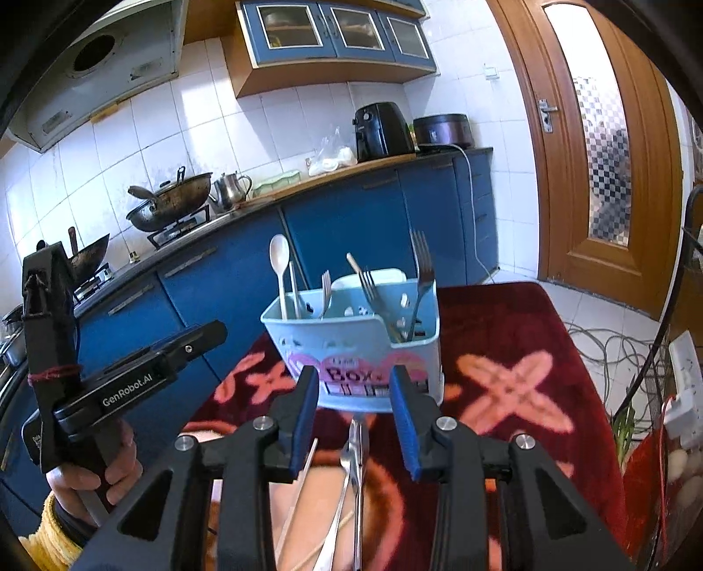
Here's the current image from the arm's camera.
**Figure out whether the surface at [365, 338] or the surface at [204, 288] is nearer the camera.**
surface at [365, 338]

**Which is at less depth: the surface at [273, 522] or the surface at [149, 289]?**
surface at [273, 522]

**What depth does the camera see the surface at [451, 97] at, in cm?**
115.9

**the depth at the surface at [370, 286], in cm?**
28.7

